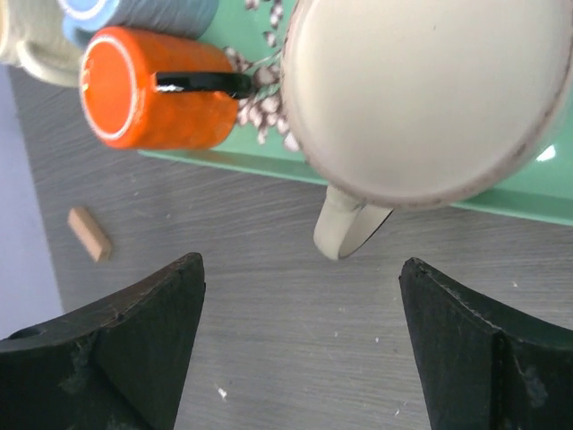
**If a ripple spread out evenly in all directions from the camera, which object would it pass first, the handle at (59, 76) or the mug at (429, 84)?
[A] the mug [B] the handle**
[A]

**Which direction, left or right, in the camera's frame, would you tell someone to slide the gripper so it sits level with the handle at (59, 76) side to side?
[A] right [B] left**
[B]

**If a cover slid in from the right edge of the image, would the handle at (59, 76) be hidden before or after the mug at (429, 84)?
[A] after [B] before**
[A]

**On which side of the mug at (429, 84), left or right as the camera sees it, should a brace go so it doesn't tip when the gripper pushes it sideways?
[A] left [B] right**
[B]

